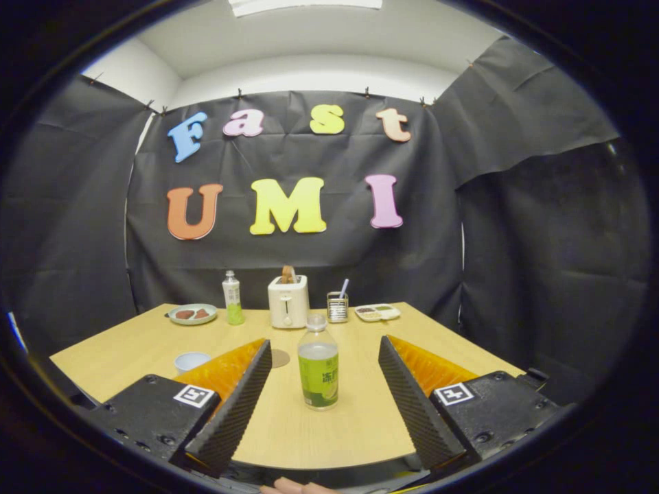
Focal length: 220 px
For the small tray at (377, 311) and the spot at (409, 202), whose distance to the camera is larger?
The spot at (409, 202).
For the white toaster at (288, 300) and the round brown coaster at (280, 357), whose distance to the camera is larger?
The white toaster.
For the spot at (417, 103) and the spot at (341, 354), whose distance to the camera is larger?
The spot at (417, 103).
